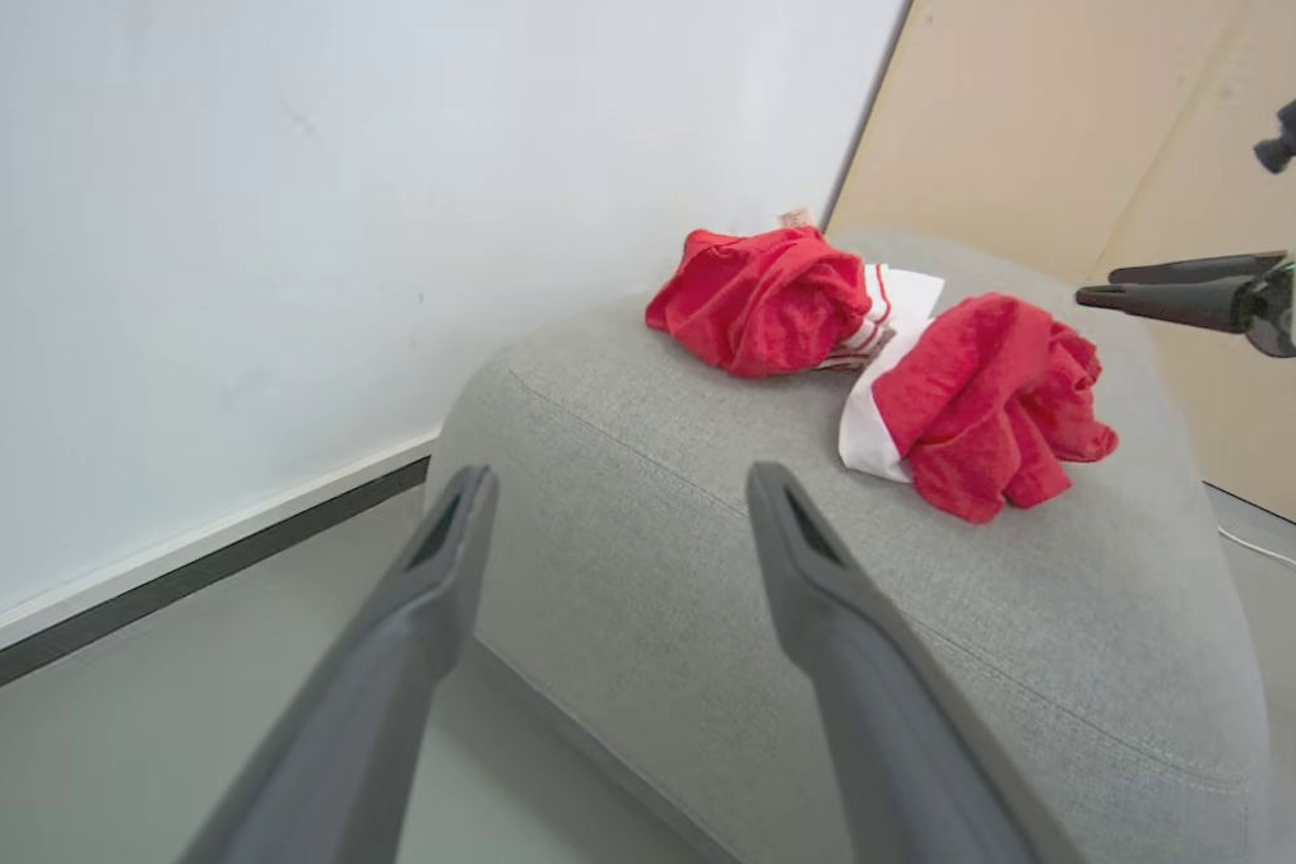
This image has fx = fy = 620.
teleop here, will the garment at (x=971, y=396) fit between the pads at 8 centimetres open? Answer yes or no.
no

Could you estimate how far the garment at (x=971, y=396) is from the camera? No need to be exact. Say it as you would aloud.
thirty-five centimetres

